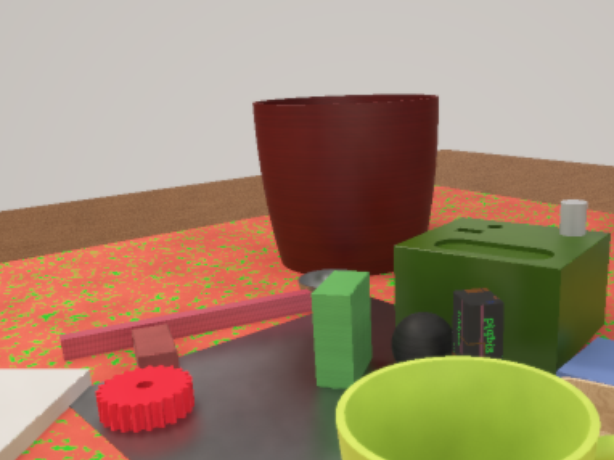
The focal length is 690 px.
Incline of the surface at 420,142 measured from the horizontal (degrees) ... 87
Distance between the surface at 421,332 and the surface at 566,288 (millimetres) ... 99
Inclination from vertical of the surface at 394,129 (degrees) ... 2
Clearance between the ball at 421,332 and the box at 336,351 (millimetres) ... 19
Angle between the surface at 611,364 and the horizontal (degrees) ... 0
